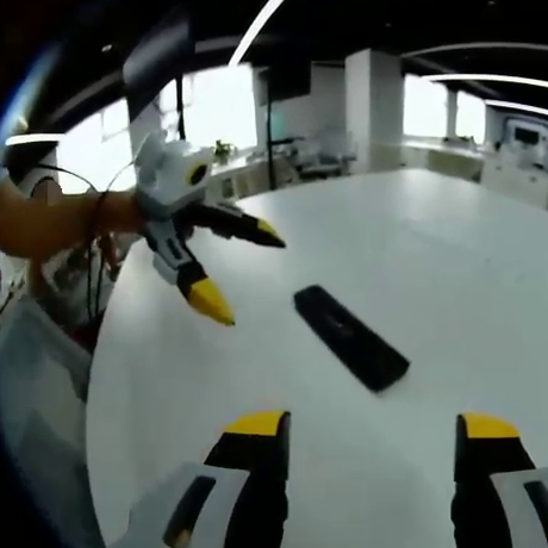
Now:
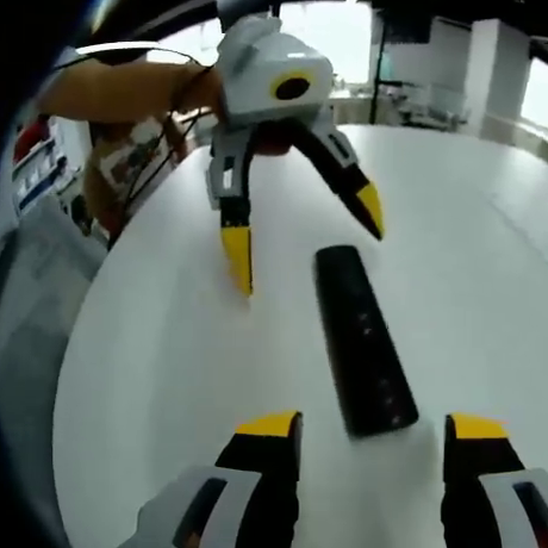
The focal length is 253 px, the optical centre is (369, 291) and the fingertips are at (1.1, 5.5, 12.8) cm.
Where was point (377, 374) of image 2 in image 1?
[372, 356]
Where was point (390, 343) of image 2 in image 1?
[373, 335]
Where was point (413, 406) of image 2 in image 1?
[404, 364]
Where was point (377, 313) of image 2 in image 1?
[354, 321]
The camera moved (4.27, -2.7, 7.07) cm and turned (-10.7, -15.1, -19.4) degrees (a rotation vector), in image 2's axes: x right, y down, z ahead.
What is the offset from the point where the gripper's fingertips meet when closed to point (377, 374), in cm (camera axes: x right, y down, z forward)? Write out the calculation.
Match in image 1: (372, 356)
Lens distortion: small
Corrected for the turn = (372, 356) rotated by (10.7, 15.1, 19.4) degrees = (424, 318)
Shift in y = 318 - 374 = -56 px
Pixels from centre = 318 - 291 = 27 px
Depth = (focal length × move down - pixels from centre × move ahead) / shift = (253 × (-2.7) - 27 × 7.07) / (-56) = (-683.1 - 190.89) / (-56) = -873.99 / (-56) = 15.6 cm
Right of the camera ≈ 0.5 cm
Down from the camera ≈ 5.3 cm
From the fingertips = (right, down, depth) - fingertips = (0.5, 5.3, 15.6) - (1.1, 5.5, 12.8) = (-0.6, -0.2, 2.8) cm
Between the fingers? no
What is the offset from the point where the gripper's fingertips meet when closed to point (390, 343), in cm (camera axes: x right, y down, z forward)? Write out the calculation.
Match in image 1: (373, 335)
Lens distortion: small
Corrected for the turn = (373, 335) rotated by (10.7, 15.1, 19.4) degrees = (432, 299)
Shift in y = 299 - 343 = -44 px
Pixels from centre = 299 - 291 = 8 px
Depth = (focal length × move down - pixels from centre × move ahead) / shift = (253 × (-2.7) - 8 × 7.07) / (-44) = (-683.1 - 56.56) / (-44) = -739.66 / (-44) = 16.8 cm
Right of the camera = (x - centre x) × depth / focal length = (390 - 369) × 16.8 / 253 = 1.4 cm
Down from the camera = (y - centre y) × depth / focal length = (343 - 291) × 16.8 / 253 = 3.5 cm
From the fingertips = (right, down, depth) - fingertips = (1.4, 3.5, 16.8) - (1.1, 5.5, 12.8) = (0.3, -2.0, 4.0) cm
Between the fingers? no
